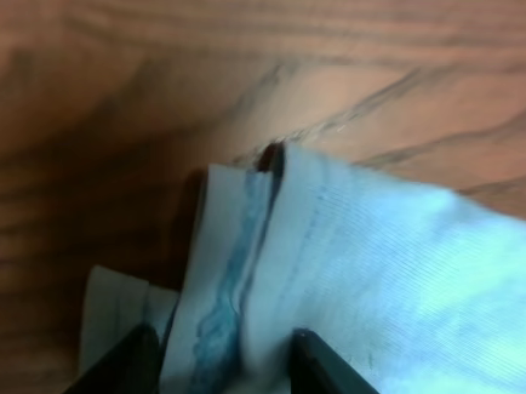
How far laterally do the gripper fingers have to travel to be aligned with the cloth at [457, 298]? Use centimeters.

right by 5.8 cm

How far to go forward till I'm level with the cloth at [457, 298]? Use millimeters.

7 mm

